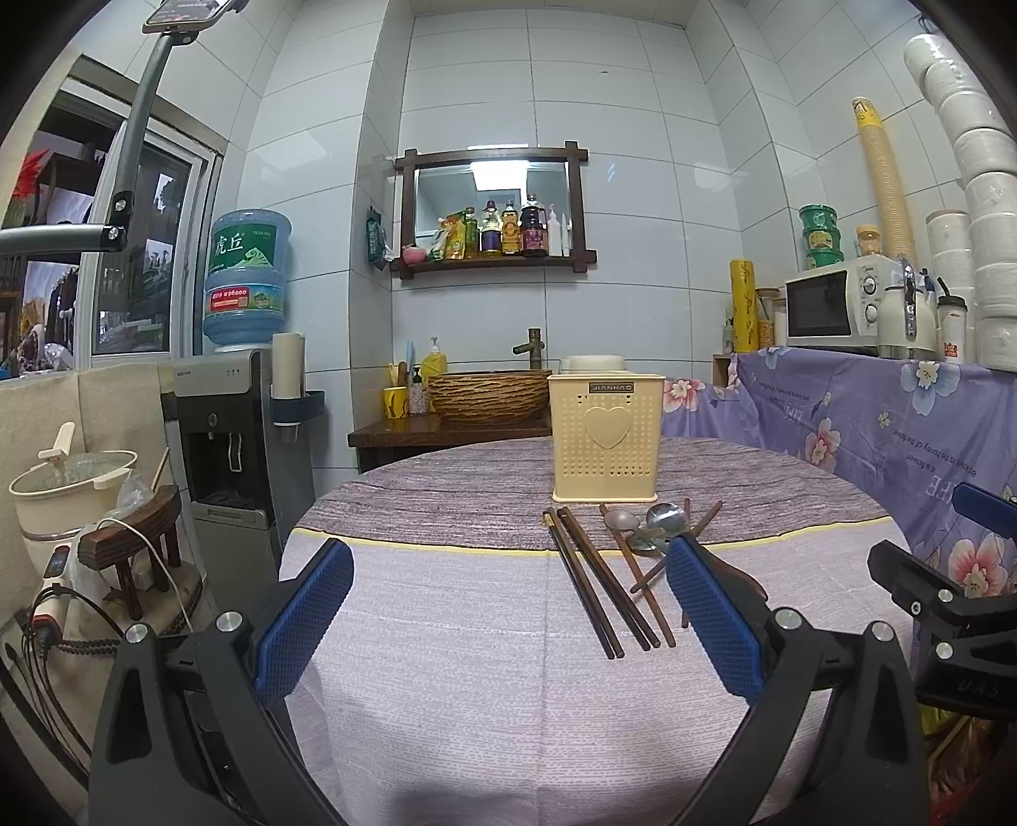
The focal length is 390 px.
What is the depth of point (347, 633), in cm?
22.8
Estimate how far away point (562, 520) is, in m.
0.413
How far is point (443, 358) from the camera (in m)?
1.411
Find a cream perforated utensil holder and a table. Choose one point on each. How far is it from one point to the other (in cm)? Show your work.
Cream perforated utensil holder: pixel (606, 437), depth ≈ 45.3 cm
Table: pixel (445, 667), depth ≈ 20.3 cm
Gap across the image ≈ 20.4 cm
Depth gap = 45.3 − 20.3 = 25.0 cm
Distance = √(gap across the image² + depth gap²) = √(20.4² + 25.0²) = 32.3 cm
